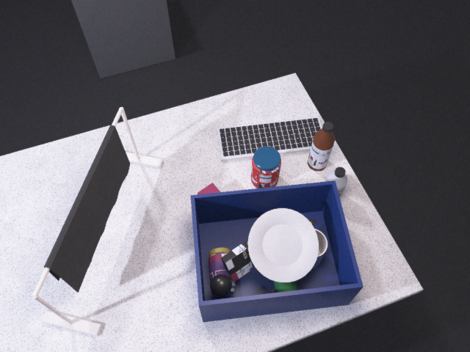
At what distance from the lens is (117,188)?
1.303 meters

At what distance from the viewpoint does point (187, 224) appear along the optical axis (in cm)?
135.8

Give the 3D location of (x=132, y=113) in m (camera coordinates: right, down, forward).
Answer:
(-0.581, -0.356, 2.549)

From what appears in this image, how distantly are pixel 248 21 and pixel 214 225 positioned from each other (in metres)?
1.966

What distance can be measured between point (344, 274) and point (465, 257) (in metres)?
1.216

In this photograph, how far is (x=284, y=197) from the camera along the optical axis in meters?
1.272

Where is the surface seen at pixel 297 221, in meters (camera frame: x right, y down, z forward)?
(0.167, 0.122, 1.211)

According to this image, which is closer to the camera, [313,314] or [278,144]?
[313,314]

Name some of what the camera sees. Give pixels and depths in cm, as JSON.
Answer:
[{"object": "box", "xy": [238, 262], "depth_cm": 117.3}, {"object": "ball", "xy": [220, 285], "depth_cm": 113.7}]

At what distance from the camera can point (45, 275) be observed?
1.003 meters

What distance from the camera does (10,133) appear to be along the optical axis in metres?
2.475

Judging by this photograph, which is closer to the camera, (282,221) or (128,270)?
(282,221)

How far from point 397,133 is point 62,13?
7.421 feet

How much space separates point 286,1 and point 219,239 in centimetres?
221.8

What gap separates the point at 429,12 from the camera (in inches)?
117.37

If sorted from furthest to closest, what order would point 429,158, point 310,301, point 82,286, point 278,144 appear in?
point 429,158, point 278,144, point 82,286, point 310,301

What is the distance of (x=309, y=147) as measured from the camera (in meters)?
1.485

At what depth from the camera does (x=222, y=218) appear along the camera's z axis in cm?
134.5
